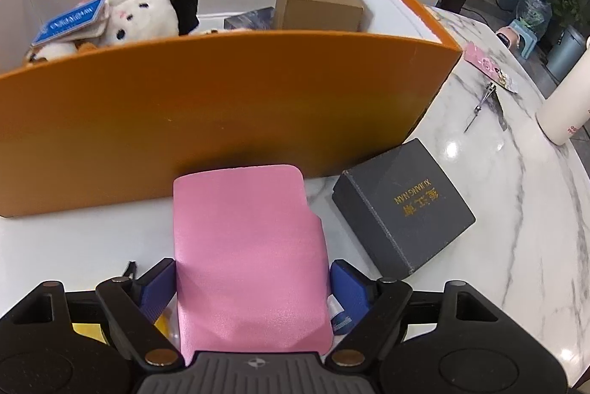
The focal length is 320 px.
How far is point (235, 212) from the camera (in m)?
0.154
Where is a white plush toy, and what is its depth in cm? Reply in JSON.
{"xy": [138, 17], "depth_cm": 19.3}
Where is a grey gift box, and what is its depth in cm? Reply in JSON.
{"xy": [402, 207], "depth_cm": 17.9}
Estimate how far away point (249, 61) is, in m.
0.120
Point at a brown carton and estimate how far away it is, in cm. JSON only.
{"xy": [318, 4], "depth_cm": 19.7}
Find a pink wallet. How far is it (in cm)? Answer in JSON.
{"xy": [249, 258], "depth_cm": 14.0}
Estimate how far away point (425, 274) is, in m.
0.193
